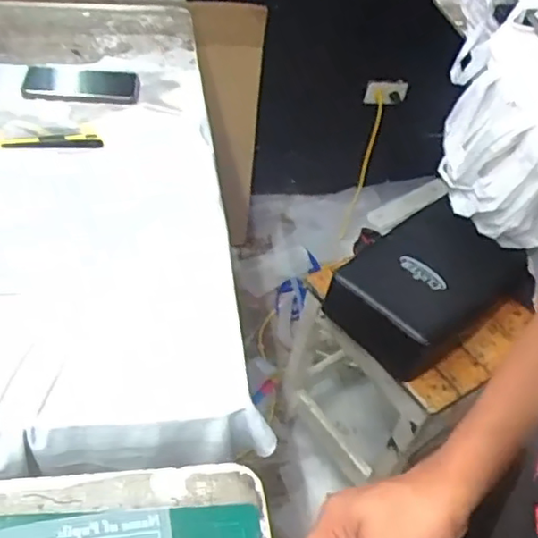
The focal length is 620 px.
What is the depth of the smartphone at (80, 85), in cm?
93.8
